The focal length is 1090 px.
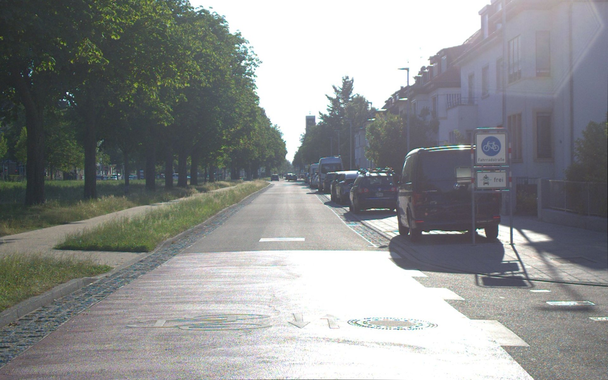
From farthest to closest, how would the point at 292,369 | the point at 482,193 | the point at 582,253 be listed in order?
the point at 482,193 > the point at 582,253 > the point at 292,369

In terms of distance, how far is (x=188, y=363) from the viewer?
26.8ft

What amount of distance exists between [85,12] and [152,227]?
5.40m

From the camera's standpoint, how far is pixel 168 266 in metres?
17.3

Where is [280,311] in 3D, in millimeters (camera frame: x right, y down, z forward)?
(-220, 1240, 10829)

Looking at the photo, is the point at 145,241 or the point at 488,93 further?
the point at 488,93

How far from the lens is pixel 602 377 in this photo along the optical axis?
26.0ft

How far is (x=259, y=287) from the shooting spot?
13.4 meters

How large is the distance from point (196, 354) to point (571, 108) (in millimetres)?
32130

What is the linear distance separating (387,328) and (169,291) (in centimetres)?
393

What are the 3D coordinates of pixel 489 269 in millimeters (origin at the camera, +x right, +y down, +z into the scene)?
(2881, 1270, 16711)

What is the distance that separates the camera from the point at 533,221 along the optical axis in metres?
28.8

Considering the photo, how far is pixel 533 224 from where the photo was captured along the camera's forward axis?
27.3m

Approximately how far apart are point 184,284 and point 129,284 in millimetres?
786

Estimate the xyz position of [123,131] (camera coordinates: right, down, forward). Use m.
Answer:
(-8.12, -2.45, 49.20)

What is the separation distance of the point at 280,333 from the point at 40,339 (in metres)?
2.08

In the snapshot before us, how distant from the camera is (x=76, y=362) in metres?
8.19

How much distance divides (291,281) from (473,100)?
47.6 meters

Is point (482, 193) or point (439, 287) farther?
point (482, 193)

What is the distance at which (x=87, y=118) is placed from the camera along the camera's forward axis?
5673 cm

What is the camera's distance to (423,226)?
22.2 metres

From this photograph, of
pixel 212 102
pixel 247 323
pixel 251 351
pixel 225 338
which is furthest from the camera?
pixel 212 102

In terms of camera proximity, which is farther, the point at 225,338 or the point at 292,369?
the point at 225,338
